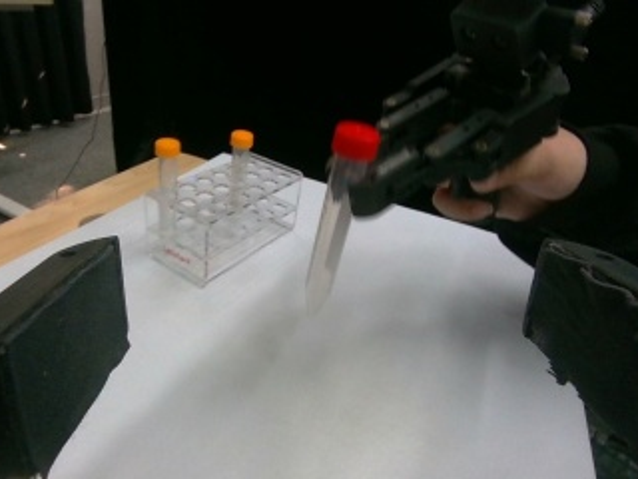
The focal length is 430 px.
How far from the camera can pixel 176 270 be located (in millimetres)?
416

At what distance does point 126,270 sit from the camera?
404mm

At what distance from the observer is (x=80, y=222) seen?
49.3cm

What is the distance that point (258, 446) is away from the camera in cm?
27.8

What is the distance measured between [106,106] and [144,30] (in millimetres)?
1535

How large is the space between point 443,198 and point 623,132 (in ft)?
0.411

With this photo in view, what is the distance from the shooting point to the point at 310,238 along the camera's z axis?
1.666 ft

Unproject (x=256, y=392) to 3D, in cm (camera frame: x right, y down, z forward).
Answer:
(-4.6, 11.1, 31.3)

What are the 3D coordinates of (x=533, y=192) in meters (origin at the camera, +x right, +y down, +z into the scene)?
(0.139, -0.030, 0.292)

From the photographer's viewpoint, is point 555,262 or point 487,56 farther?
point 487,56

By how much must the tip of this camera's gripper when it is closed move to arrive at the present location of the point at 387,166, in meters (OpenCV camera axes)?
(0.033, -0.043, 0.103)

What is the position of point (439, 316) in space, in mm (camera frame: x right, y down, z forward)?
(114, 73, 423)

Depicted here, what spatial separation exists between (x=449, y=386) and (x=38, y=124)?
8.446ft

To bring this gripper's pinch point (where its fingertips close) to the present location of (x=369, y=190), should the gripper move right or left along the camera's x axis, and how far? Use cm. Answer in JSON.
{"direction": "right", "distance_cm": 2.4}

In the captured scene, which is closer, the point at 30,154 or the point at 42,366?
the point at 42,366

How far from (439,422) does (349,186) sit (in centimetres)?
20.1

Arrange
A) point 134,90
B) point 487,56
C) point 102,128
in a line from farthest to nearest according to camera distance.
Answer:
point 102,128 → point 134,90 → point 487,56

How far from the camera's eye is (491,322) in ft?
1.406

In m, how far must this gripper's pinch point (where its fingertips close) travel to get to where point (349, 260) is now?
0.368

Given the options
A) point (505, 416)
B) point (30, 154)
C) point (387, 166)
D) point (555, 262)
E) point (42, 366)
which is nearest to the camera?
point (42, 366)

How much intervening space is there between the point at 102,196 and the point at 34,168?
5.448ft

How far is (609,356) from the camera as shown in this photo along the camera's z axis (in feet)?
0.245

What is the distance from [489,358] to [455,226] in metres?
0.243

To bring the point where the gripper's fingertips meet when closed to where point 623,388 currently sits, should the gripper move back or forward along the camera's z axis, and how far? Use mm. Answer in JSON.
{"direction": "back", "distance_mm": 41}

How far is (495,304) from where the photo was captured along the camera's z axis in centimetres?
45.5

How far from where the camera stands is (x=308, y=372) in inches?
13.29

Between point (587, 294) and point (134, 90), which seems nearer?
point (587, 294)
